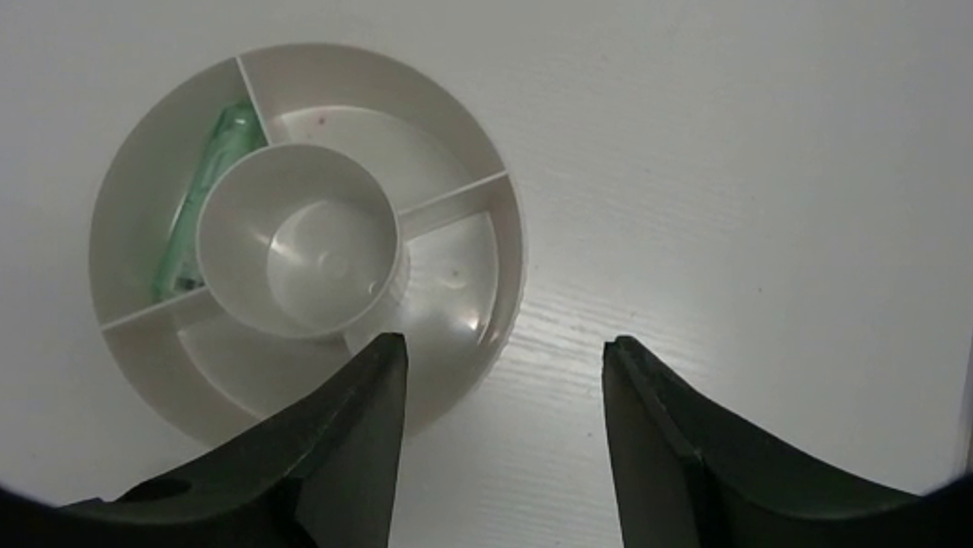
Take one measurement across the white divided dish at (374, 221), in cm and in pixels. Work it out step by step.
Real size ≈ 14.6 cm
Opposite edges: (91, 254), (521, 226)
Size in pixels = √((521 - 91)² + (254 - 226)²) = 431 px
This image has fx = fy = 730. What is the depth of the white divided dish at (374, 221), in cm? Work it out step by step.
Distance = focal length · real size / size in pixels = 730 · 14.6 / 431 = 24.7 cm
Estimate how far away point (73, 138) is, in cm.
33.2
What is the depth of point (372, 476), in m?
0.109
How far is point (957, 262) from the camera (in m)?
0.381
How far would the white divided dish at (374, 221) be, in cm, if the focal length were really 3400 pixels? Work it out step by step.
Distance = focal length · real size / size in pixels = 3400 · 14.6 / 431 = 115.2 cm
